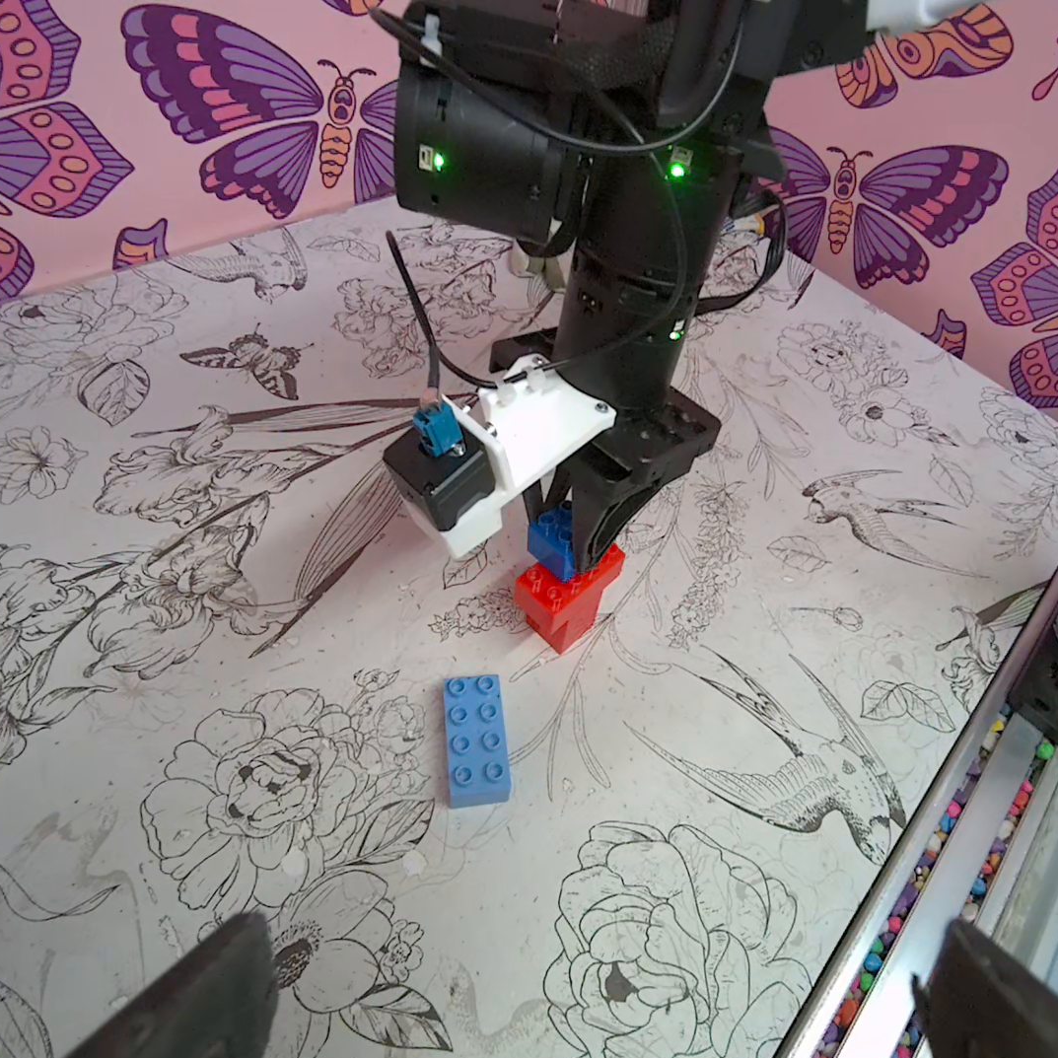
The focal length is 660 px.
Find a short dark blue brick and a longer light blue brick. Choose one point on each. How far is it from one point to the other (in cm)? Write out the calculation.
Short dark blue brick: pixel (552, 538), depth ≈ 36.8 cm
Longer light blue brick: pixel (477, 740), depth ≈ 35.6 cm
Offset in the image plane ≈ 10.9 cm
Depth offset = 36.8 - 35.6 = 1.2 cm
Total distance = √(offset in the image plane² + depth offset²) = √(10.9² + 1.2²) = 11.0 cm
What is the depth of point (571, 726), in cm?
39.1
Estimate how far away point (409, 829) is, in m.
0.34
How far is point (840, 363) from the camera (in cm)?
66.6
